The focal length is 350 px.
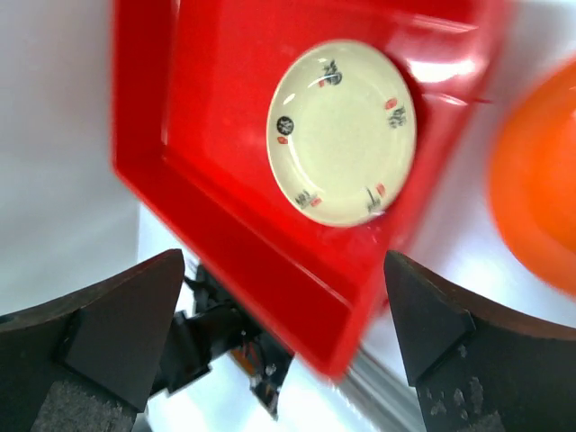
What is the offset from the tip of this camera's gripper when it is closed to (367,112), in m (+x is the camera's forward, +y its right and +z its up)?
(0.128, 0.062, 0.098)

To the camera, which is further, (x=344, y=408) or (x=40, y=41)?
(x=40, y=41)

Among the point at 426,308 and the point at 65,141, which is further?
the point at 65,141

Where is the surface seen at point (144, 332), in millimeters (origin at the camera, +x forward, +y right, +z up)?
(113, -49, -38)

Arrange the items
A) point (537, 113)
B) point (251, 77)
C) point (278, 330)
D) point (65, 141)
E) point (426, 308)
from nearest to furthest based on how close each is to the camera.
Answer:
point (426, 308), point (537, 113), point (278, 330), point (251, 77), point (65, 141)

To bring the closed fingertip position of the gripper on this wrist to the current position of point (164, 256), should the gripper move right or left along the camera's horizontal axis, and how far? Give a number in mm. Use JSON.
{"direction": "left", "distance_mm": 44}

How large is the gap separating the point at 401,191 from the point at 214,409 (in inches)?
20.42

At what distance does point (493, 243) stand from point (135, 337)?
23.3cm

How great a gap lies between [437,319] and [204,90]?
1.343 feet

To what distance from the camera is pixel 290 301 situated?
340 millimetres

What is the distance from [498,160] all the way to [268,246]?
9.81 inches

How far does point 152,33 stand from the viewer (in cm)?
44.0

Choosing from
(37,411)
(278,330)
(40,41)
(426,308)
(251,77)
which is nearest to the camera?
(37,411)

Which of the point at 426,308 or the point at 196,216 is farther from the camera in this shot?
the point at 196,216

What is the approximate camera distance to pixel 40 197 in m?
0.512

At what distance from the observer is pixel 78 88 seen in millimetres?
474

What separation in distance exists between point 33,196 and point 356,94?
0.489m

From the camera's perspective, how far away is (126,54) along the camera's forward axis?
1.416ft

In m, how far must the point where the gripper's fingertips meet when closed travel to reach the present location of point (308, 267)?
0.223

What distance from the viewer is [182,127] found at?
1.577 ft

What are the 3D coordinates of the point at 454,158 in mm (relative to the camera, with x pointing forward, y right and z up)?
(252, 114, 39)

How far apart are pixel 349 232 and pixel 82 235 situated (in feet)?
1.596

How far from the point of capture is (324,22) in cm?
29.7

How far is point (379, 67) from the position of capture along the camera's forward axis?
0.253 meters

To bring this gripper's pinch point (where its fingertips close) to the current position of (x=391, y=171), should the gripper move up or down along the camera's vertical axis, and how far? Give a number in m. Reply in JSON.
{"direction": "up", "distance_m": 0.051}

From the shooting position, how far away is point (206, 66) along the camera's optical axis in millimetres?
420

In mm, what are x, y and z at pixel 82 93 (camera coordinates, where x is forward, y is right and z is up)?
(479, -293, 165)
